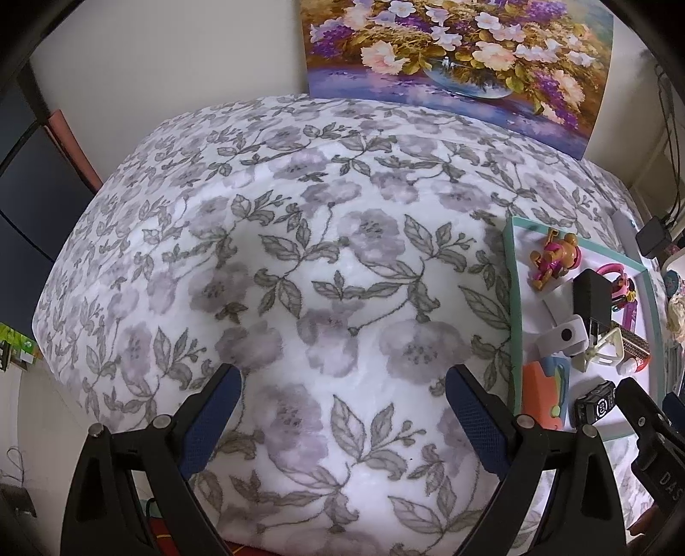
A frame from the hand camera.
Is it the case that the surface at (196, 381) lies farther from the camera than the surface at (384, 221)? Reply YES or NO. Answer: NO
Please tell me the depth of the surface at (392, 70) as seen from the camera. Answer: 0.347 metres
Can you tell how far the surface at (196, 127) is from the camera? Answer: 0.449 metres
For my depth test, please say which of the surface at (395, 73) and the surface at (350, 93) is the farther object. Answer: The surface at (350, 93)
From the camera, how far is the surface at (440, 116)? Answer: 0.373 metres
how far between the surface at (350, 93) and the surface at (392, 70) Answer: 0.100 metres
